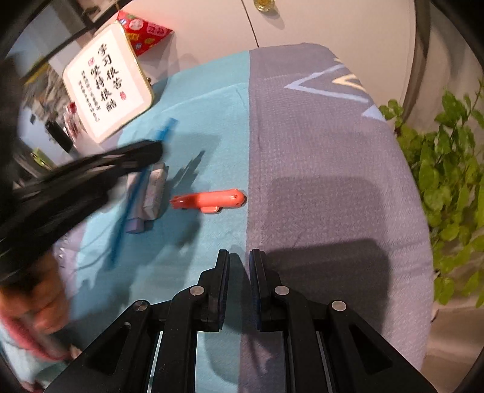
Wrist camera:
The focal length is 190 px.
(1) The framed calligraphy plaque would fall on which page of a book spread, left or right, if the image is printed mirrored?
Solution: right
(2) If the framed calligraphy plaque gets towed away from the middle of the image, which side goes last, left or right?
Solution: right
